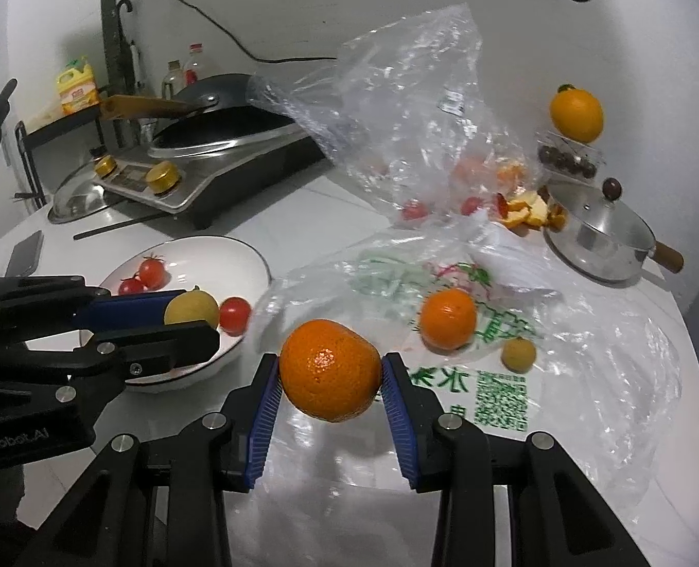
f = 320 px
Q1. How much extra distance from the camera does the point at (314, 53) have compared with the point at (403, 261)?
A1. About 320 mm.

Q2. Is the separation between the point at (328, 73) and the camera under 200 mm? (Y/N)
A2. N.

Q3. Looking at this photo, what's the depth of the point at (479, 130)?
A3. About 323 mm.

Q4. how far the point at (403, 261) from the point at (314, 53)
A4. About 598 mm.

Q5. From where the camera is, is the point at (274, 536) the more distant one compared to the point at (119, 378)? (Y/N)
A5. Y.

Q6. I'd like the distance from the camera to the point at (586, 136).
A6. About 352 mm.

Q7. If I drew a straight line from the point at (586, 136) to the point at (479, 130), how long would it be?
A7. About 223 mm.

